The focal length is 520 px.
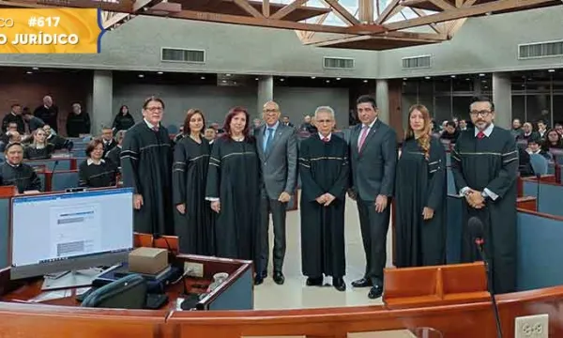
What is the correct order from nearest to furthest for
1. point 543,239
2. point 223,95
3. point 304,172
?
1. point 543,239
2. point 304,172
3. point 223,95

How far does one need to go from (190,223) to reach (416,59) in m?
13.4

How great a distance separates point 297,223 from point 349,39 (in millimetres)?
7075

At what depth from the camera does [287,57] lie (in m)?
15.5

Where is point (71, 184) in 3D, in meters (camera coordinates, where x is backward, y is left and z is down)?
(-5.88, 2.37, 0.17)

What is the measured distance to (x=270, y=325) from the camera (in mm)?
1045

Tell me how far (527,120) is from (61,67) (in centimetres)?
1303

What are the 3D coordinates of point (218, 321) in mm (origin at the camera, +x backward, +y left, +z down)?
(-1048, 127, 307)

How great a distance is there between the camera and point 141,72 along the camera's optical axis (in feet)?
48.1

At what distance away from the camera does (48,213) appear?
210 cm

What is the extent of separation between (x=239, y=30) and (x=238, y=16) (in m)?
4.42

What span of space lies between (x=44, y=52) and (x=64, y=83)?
11.6 metres

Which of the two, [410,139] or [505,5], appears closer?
[410,139]

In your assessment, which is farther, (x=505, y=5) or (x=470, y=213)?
(x=505, y=5)

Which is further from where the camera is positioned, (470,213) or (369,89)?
(369,89)

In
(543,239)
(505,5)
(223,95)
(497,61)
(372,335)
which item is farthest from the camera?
(223,95)

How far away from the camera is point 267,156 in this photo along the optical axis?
4.17 metres

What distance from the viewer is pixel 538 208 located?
5168mm

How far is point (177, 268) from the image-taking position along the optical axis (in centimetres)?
225

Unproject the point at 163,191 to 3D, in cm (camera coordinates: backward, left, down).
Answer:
(-393, 89, 17)

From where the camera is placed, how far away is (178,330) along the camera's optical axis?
1048 mm

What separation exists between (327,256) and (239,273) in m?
2.31

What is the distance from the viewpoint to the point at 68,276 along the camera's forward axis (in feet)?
7.47
